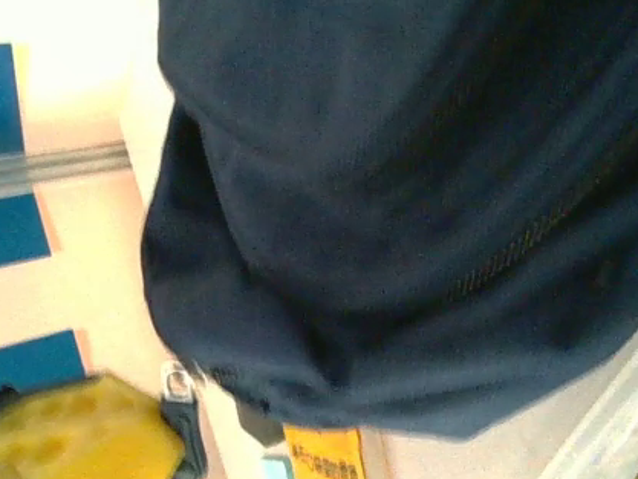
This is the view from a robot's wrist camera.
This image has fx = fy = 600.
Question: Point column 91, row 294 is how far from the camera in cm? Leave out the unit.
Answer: 83.9

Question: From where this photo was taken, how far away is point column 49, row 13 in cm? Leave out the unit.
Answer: 59.9

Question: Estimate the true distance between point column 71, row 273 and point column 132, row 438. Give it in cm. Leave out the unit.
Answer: 75.6

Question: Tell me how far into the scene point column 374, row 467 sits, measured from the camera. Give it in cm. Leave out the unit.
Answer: 37.7

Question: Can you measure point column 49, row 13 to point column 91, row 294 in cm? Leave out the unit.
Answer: 38.8

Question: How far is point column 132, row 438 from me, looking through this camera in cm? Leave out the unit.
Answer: 14.5

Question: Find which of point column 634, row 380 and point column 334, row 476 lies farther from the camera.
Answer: point column 334, row 476

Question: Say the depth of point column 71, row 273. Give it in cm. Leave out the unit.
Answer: 83.9

